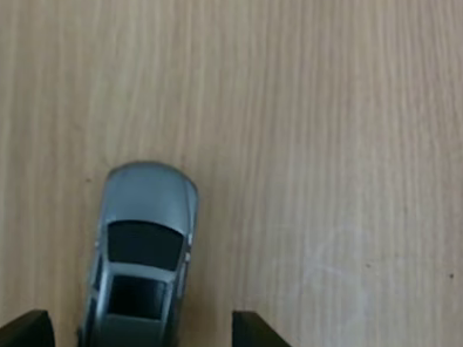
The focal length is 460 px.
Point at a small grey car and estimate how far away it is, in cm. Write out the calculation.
Location: (137, 281)
Endpoints: (89, 278), (183, 293)
Apparent size = sqrt((183 - 89)**2 + (293 - 278)**2) = 95 px
Physical size ~ 2.5 cm
Distance = focal length * physical size / apparent size = 460 * 2.5 / 95 = 12.1 cm
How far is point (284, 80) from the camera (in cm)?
14.3
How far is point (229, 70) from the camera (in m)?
0.142
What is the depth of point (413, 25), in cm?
14.8
